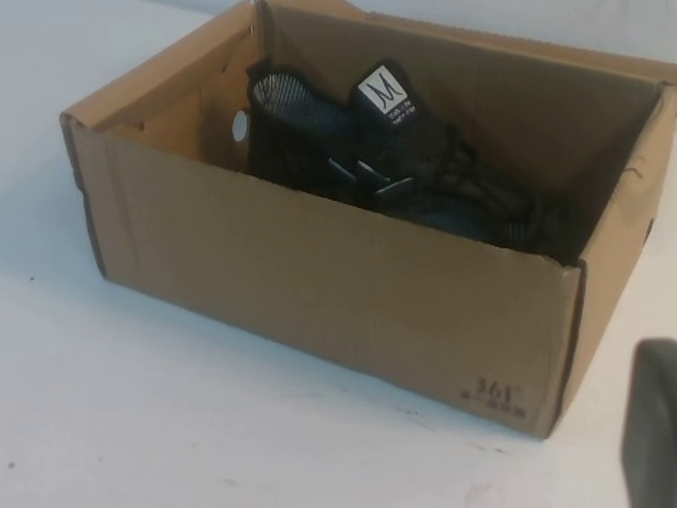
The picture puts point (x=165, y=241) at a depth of 533 millimetres.
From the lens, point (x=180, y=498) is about 453 millimetres away.
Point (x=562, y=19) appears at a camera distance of 769 millimetres.
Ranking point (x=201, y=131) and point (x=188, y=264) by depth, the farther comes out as point (x=201, y=131).
